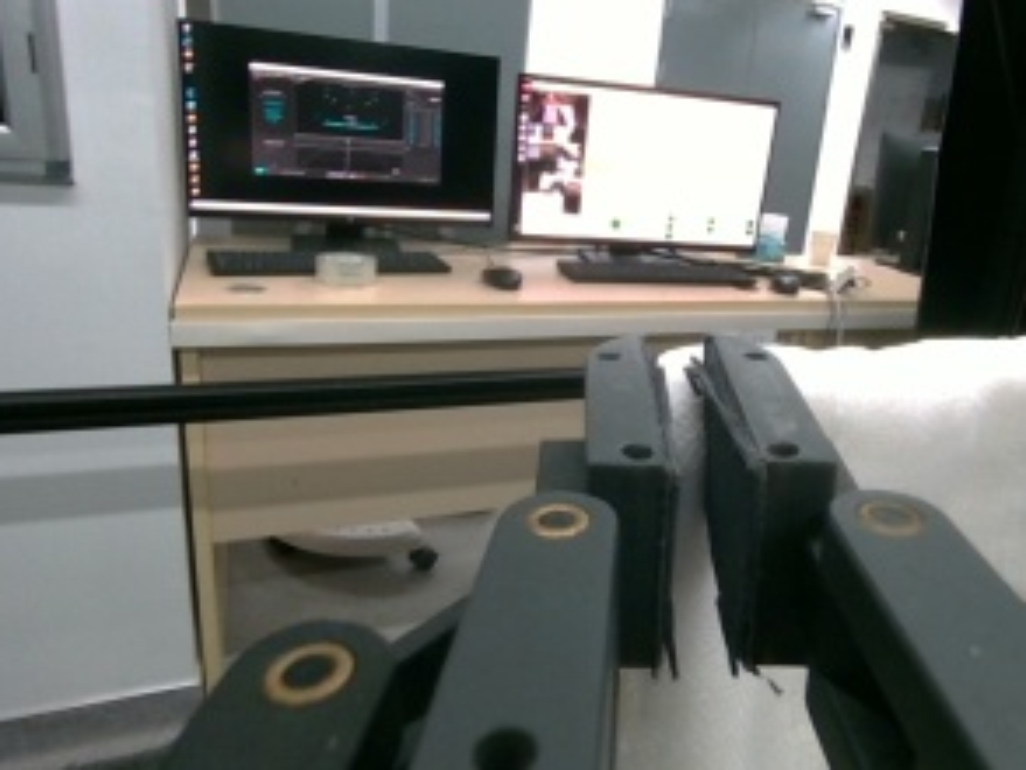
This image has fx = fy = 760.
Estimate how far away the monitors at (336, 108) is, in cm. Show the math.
Real span ≈ 34.7 cm
Edges: (324, 217), (345, 40)
Span in the image = √((345 - 324)² + (217 - 40)²) = 178 px
Distance from the camera = focal length × real span / span in the image = 760 × 34.7 / 178 = 148.2 cm
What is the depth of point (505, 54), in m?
1.812
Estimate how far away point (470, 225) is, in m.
1.687
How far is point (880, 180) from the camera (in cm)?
244.4
